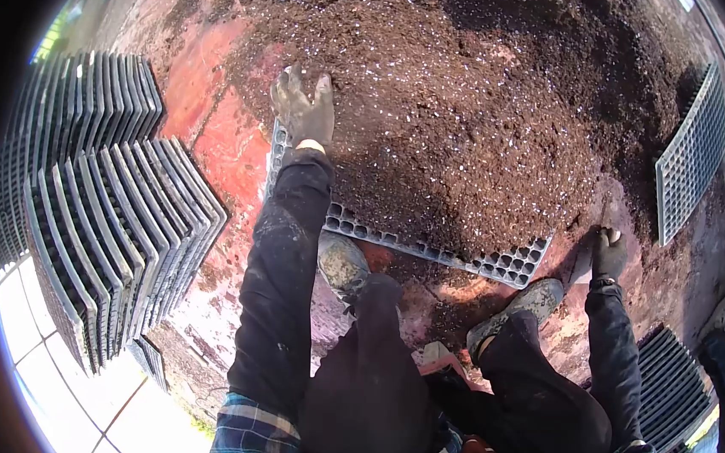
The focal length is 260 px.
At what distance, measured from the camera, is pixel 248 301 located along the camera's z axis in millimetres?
250

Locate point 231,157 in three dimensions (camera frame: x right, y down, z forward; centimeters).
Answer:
(-29.2, -15.4, 51.7)

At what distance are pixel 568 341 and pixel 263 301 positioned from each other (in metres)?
0.691

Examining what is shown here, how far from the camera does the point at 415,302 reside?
1.711 ft

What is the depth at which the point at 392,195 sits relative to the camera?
15.73 inches

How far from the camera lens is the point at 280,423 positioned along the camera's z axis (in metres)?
0.155

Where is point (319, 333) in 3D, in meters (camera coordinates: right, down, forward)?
(-0.112, 0.266, 0.615)

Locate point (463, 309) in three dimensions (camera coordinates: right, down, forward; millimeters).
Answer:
(210, 175, 502)

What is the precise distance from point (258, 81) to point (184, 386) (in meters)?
1.593

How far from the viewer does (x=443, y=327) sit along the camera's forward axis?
1.721ft

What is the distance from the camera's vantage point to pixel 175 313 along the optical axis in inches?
31.44

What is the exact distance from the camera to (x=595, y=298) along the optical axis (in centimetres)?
29.7

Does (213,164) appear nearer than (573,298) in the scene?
No

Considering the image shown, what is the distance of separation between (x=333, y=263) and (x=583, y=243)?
0.505 metres

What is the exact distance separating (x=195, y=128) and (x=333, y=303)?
0.547m

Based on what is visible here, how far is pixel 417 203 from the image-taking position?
0.390 m

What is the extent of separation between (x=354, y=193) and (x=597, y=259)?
45.6 centimetres

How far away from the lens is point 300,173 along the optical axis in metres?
0.335

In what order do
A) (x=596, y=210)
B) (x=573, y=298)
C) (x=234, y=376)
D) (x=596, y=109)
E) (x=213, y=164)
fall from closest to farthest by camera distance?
(x=234, y=376), (x=596, y=109), (x=596, y=210), (x=573, y=298), (x=213, y=164)

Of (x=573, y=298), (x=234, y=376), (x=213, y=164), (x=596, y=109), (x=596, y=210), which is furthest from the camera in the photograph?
(x=213, y=164)

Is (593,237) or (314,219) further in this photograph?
(593,237)

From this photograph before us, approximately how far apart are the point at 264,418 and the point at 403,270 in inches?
15.10

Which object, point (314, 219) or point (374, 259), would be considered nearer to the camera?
point (314, 219)
